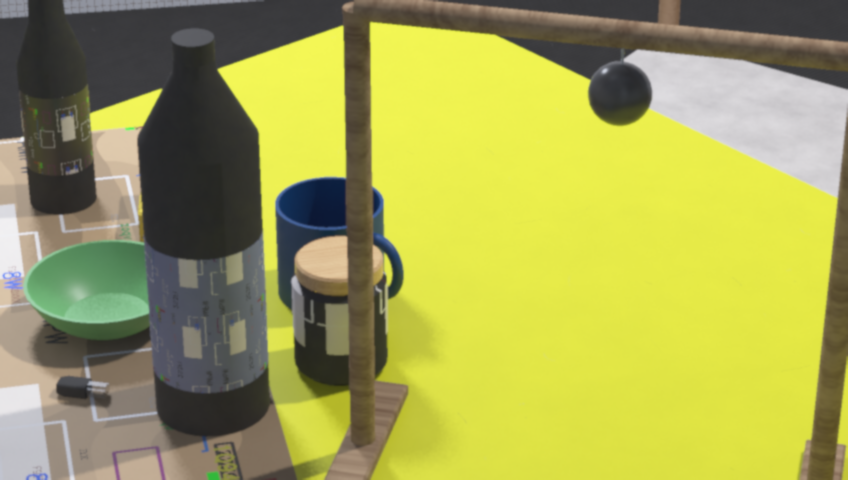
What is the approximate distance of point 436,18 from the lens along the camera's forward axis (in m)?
1.45

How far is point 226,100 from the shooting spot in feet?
5.12

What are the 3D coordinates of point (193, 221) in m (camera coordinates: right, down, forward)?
(-0.165, -0.013, 1.572)

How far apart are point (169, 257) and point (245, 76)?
63.9 cm

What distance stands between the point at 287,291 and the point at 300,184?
0.300 feet

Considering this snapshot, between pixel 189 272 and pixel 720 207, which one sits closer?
pixel 189 272

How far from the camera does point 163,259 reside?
1598 millimetres

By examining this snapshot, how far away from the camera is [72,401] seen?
170.7 cm

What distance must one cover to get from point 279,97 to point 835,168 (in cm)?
82.6

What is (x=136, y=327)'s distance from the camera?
5.761 feet

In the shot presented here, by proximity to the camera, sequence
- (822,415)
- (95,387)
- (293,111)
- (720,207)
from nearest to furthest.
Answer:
(822,415) < (95,387) < (720,207) < (293,111)

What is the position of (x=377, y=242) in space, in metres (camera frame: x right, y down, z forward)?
(-0.038, 0.002, 1.779)

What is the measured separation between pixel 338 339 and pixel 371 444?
10.0 centimetres

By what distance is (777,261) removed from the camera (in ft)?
6.21

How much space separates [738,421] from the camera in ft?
5.53

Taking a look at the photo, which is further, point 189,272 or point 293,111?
point 293,111

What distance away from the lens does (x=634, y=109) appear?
1.44 metres
